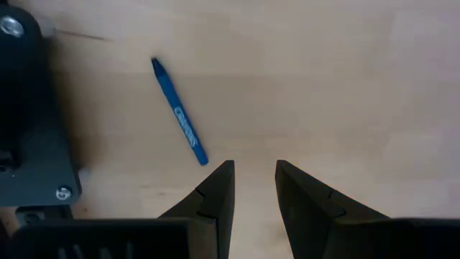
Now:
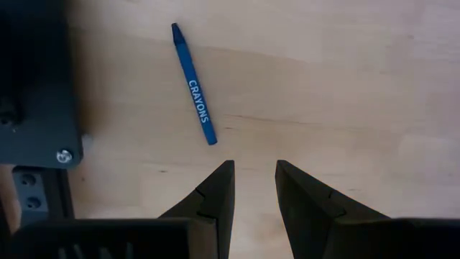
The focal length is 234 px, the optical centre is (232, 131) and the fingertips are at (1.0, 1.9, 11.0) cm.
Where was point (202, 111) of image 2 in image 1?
[191, 135]
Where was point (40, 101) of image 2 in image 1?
[34, 145]
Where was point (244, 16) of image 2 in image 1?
[220, 42]
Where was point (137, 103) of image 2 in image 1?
[128, 134]
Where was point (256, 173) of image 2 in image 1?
[255, 182]
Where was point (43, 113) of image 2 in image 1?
[38, 156]
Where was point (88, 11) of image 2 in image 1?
[71, 55]
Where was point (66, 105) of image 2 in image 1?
[59, 146]
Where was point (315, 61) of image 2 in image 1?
[296, 74]
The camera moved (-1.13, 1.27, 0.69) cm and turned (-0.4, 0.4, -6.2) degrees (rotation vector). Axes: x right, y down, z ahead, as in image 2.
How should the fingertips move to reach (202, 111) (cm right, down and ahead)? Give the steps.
Match in image 1: (191, 135)
Lens distortion: small
Corrected for the turn = (191, 135) rotated by (0.4, -0.4, 6.2) degrees = (189, 129)
Disparity in y = 129 - 111 = 18 px
Pixels from centre = 129 - 131 = -2 px
Depth = (focal length * move down - pixels from centre * move ahead) / disparity = (234 * 1.27 - (-2) * 0.69) / 18 = (297.18 - (-1.38)) / 18 = 298.56 / 18 = 16.6 cm
Right of the camera = (x - centre x) * depth / focal length = (202 - 232) * 16.6 / 234 = -2.1 cm
Down from the camera = (y - centre y) * depth / focal length = (111 - 131) * 16.6 / 234 = -1.4 cm
Offset = (right, down, depth) - fingertips = (-2.1, -1.4, 16.6) - (1.0, 1.9, 11.0) = (-3.1, -3.3, 5.6) cm
Between the fingers? no
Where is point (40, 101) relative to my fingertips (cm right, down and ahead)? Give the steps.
Match in image 1: (34, 145)
Lens distortion: small
Corrected for the turn = (34, 145) rotated by (0.4, -0.4, 6.2) degrees = (31, 122)
Disparity in y = 122 - 101 = 21 px
Pixels from centre = 122 - 131 = -9 px
Depth = (focal length * move down - pixels from centre * move ahead) / disparity = (234 * 1.27 - (-9) * 0.69) / 21 = (297.18 - (-6.21)) / 21 = 303.39 / 21 = 14.4 cm
Right of the camera ~ -12.0 cm
Down from the camera ~ -1.9 cm
Offset = (right, down, depth) - fingertips = (-12.0, -1.9, 14.4) - (1.0, 1.9, 11.0) = (-13.0, -3.8, 3.4) cm
Between the fingers? no
